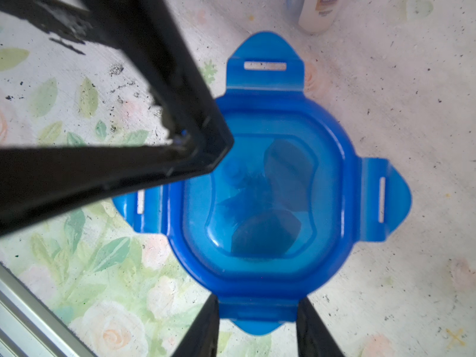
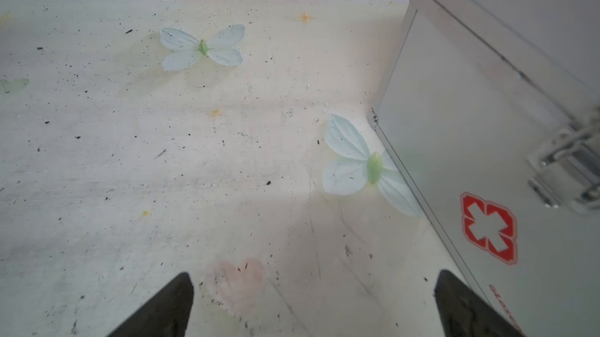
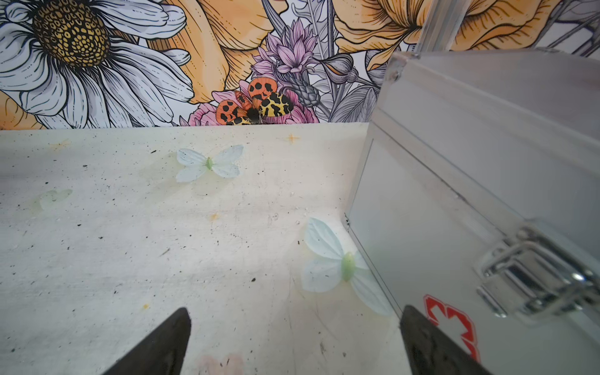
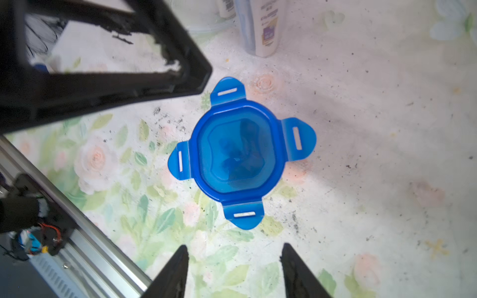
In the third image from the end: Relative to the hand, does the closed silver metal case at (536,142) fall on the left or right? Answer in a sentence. Relative to my fingers, the closed silver metal case at (536,142) is on my right.
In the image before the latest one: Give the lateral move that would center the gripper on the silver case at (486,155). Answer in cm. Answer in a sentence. The off-center distance of the silver case at (486,155) from the gripper centerline is 8.7 cm to the right.
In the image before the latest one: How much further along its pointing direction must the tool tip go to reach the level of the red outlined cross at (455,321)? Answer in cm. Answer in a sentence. Along the gripper's pointing direction, the red outlined cross at (455,321) lies ahead of the fingertips by 2.1 cm.
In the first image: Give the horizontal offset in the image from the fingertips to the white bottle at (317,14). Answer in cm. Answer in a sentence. To be in line with the white bottle at (317,14), the fingertips should slide 6.3 cm to the right.
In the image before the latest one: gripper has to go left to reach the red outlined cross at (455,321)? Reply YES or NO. NO
